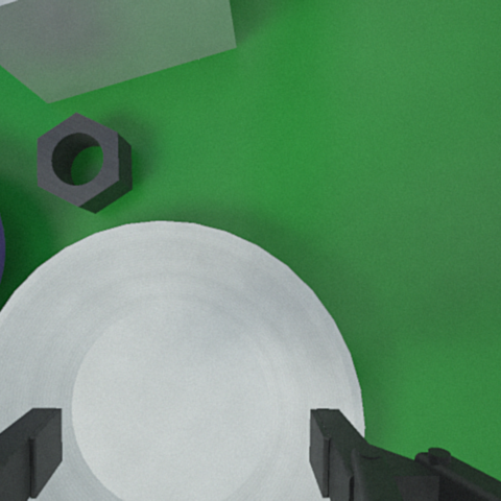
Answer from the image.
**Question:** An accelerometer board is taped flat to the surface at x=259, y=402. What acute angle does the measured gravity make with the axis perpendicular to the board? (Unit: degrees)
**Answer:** 0°

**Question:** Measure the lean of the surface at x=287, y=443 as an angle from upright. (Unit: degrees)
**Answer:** 60°

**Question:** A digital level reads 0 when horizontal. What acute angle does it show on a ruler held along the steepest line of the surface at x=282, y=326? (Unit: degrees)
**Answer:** 33°

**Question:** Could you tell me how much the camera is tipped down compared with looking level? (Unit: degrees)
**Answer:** 84°

